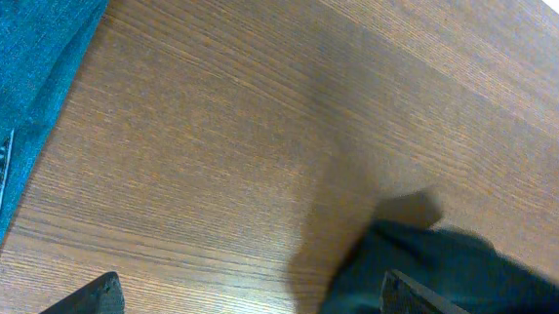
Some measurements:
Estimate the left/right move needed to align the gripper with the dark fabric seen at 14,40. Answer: Left by 0.144 metres.
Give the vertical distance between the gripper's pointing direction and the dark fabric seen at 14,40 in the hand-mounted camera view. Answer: Up by 0.063 metres.
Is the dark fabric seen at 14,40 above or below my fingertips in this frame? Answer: Above.
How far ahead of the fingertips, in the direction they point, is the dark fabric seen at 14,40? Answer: 0.135 metres.
